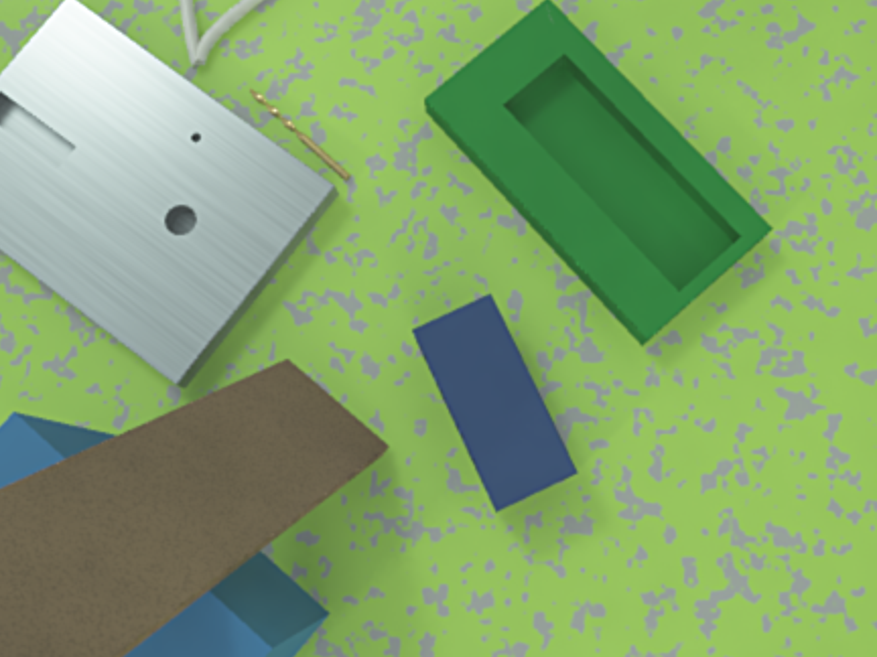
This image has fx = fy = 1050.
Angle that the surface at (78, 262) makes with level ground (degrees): 0°
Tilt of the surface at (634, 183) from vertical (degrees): 90°
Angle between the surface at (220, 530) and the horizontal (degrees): 63°
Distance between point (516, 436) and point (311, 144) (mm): 150 mm
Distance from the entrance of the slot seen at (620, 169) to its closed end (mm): 11 mm
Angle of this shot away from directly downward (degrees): 11°
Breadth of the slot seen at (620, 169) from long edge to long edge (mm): 34 mm
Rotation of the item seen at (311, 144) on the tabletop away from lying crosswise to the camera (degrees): 43°
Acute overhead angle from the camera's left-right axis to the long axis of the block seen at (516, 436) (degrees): 65°
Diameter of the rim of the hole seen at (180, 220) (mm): 13 mm
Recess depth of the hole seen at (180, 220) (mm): 11 mm
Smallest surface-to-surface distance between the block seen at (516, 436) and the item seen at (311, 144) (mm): 73 mm
